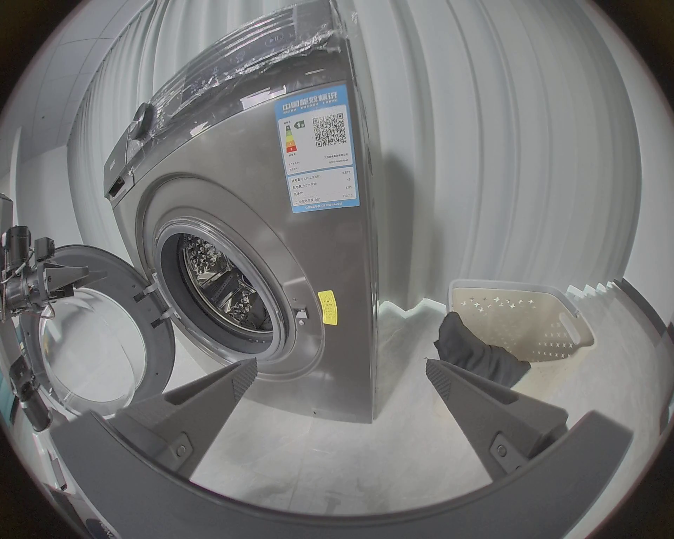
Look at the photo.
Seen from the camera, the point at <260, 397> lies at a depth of 47.7 cm.
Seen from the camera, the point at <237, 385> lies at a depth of 7.5 cm.
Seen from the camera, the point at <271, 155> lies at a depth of 14.9 cm.
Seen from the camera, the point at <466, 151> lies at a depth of 50.5 cm.
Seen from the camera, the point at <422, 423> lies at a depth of 41.1 cm.
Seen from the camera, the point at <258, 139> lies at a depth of 14.2 cm.
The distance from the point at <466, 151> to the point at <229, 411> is 85.0 cm.
